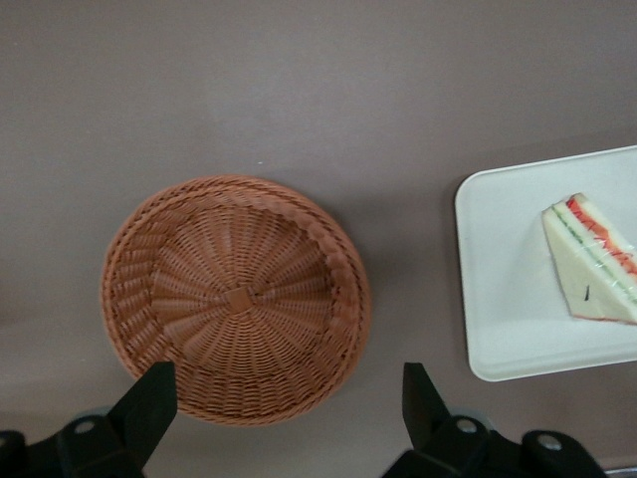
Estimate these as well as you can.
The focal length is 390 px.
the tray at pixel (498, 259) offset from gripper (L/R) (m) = 0.224 to the right
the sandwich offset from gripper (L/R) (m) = 0.295 to the right
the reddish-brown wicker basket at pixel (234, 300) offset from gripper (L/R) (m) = 0.089 to the left
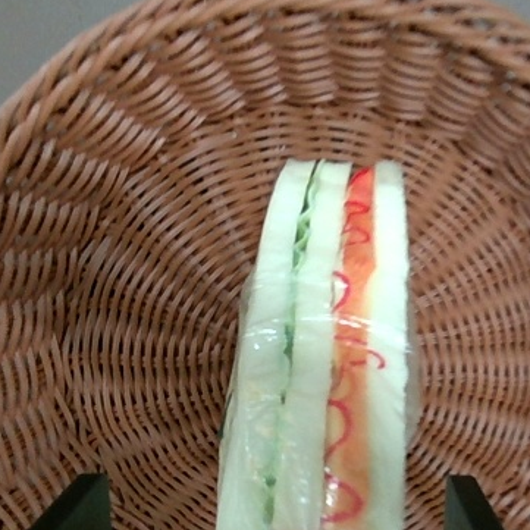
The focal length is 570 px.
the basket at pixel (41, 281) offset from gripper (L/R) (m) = 0.103 to the left
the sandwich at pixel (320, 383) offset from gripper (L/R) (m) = 0.011 to the right
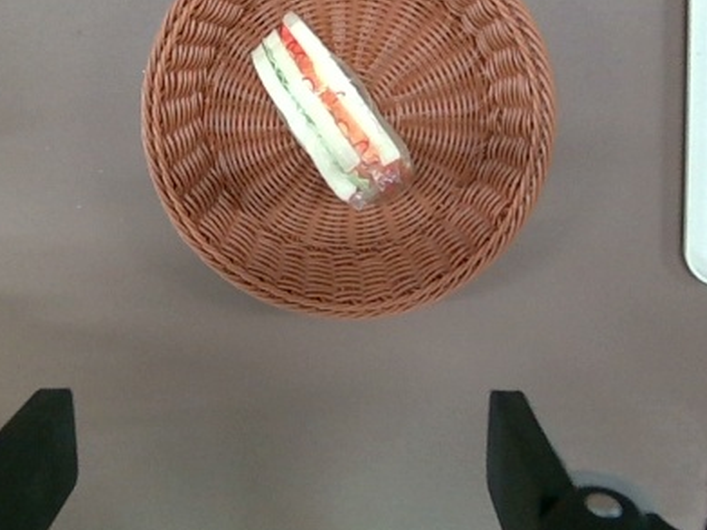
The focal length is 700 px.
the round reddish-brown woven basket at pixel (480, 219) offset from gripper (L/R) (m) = 0.120 to the right
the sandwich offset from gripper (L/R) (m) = 0.008 to the right
